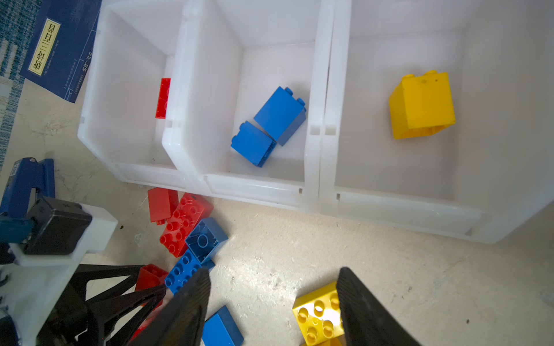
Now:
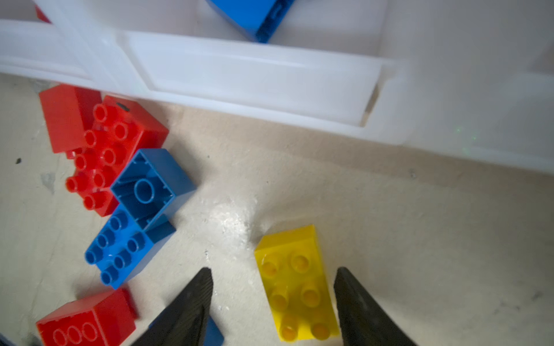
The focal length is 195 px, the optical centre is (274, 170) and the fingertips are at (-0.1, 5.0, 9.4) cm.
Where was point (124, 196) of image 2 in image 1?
[192, 244]
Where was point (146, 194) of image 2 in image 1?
[203, 242]
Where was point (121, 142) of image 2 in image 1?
[192, 215]
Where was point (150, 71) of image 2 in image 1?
[213, 187]
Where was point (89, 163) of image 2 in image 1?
[174, 227]
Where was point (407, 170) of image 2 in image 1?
[335, 223]
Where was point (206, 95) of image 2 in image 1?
[236, 196]
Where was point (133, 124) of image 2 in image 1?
[198, 206]
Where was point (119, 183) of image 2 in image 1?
[189, 237]
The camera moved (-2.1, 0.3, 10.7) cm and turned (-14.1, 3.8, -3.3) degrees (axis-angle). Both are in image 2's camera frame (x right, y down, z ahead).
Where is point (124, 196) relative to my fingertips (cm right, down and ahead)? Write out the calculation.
In image 1: (192, 244)
Lens distortion: small
With the camera's turn undone = (192, 244) rotated by (14.1, -3.8, 3.3) degrees = (179, 189)
Shift in x = 179 - 124 = 55 px
Pixels from centre = 179 - 274 = -95 px
Depth = (focal length * move right - pixels from centre * move ahead) / shift = (195 * (-2.1) - (-95) * 10.7) / 55 = (-409.5 - (-1016.5)) / 55 = 607 / 55 = 11.0 cm
Right of the camera = (x - centre x) * depth / focal length = (124 - 274) * 11.0 / 195 = -8.5 cm
Down from the camera = (y - centre y) * depth / focal length = (196 - 170) * 11.0 / 195 = 1.5 cm
From the fingertips = (right, down, depth) - fingertips = (-8.5, 1.5, 11.0) - (-0.1, 5.0, 9.4) = (-8.4, -3.5, 1.6) cm
Between the fingers? no
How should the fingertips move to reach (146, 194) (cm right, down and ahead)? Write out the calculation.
In image 1: (203, 242)
Lens distortion: small
With the camera's turn undone = (203, 242) rotated by (14.1, -3.8, 3.3) degrees = (190, 188)
Shift in x = 190 - 146 = 44 px
Pixels from centre = 190 - 274 = -84 px
Depth = (focal length * move right - pixels from centre * move ahead) / shift = (195 * (-2.1) - (-84) * 10.7) / 44 = (-409.5 - (-898.8)) / 44 = 489.3 / 44 = 11.1 cm
Right of the camera = (x - centre x) * depth / focal length = (146 - 274) * 11.1 / 195 = -7.3 cm
Down from the camera = (y - centre y) * depth / focal length = (194 - 170) * 11.1 / 195 = 1.4 cm
From the fingertips = (right, down, depth) - fingertips = (-7.3, 1.4, 11.1) - (-0.1, 5.0, 9.4) = (-7.2, -3.6, 1.7) cm
Between the fingers? no
